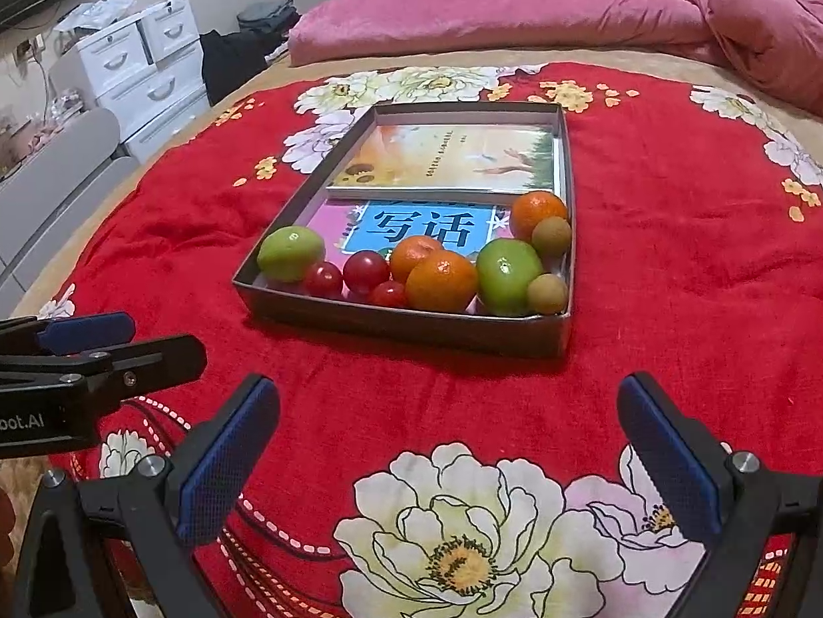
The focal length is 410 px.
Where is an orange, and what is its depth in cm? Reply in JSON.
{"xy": [442, 283], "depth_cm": 22.3}
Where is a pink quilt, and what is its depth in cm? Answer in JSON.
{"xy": [527, 12], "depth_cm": 68.7}
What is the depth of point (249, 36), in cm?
145.7
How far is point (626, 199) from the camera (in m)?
0.316
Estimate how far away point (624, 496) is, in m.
0.155
